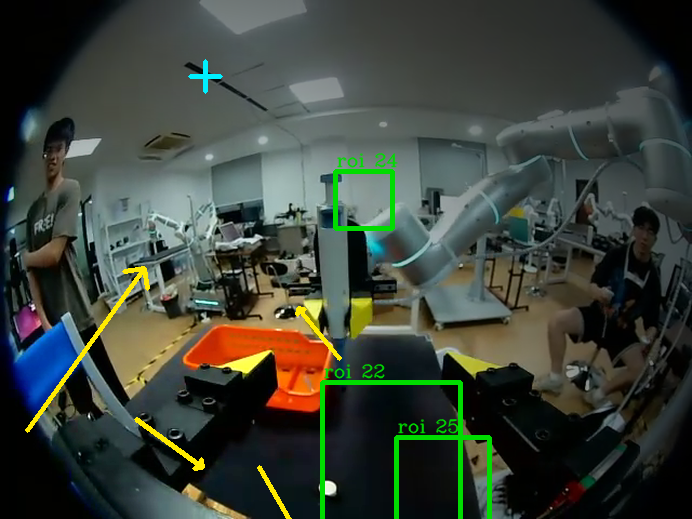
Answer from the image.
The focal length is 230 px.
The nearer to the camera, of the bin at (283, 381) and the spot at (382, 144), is the bin at (283, 381).
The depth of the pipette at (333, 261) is 0.19 metres.
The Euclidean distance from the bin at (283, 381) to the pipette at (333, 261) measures 0.36 metres.
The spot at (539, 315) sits 1.84 metres from the camera.
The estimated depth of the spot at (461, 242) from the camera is 0.41 metres.
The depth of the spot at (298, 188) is 5.02 metres.
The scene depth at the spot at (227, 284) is 2.40 metres.
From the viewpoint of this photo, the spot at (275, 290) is 3.00 metres away.
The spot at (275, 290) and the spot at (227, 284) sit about 0.73 metres from each other.
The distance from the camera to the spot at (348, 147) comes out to 4.54 metres.
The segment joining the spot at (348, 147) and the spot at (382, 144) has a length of 0.74 metres.
